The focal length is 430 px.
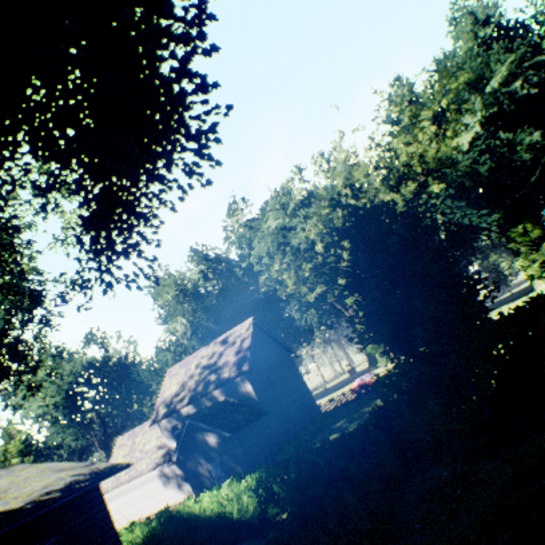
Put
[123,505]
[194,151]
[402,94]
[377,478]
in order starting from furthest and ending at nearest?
[402,94], [123,505], [377,478], [194,151]

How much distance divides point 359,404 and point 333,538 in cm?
3184

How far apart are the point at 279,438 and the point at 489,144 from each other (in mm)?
46686

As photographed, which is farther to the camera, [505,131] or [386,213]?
[505,131]

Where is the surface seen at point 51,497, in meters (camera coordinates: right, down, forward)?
(-6.63, 6.77, 11.94)

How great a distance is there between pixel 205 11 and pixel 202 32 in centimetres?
59

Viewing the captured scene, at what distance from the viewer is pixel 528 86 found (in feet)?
177

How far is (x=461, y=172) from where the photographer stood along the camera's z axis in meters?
56.4

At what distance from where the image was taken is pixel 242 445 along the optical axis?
2789cm

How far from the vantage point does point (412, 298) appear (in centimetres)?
1407

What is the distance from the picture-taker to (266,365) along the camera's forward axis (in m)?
37.1

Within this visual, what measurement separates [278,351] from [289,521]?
104 feet

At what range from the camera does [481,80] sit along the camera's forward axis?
60.8m

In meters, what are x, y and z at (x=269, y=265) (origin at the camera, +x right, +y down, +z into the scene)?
(-0.80, -0.97, 75.82)

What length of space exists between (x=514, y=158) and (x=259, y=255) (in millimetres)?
41838

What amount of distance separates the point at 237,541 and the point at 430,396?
9.11 meters

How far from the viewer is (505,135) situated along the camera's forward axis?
185 feet

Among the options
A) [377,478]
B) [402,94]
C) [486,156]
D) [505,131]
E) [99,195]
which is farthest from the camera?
[402,94]

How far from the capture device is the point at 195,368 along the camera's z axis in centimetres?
3880

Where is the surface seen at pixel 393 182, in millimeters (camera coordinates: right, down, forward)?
(10210, -7523, 38065)

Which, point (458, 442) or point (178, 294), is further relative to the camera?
point (178, 294)

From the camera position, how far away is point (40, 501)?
11716mm

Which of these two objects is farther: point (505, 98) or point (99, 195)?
point (505, 98)
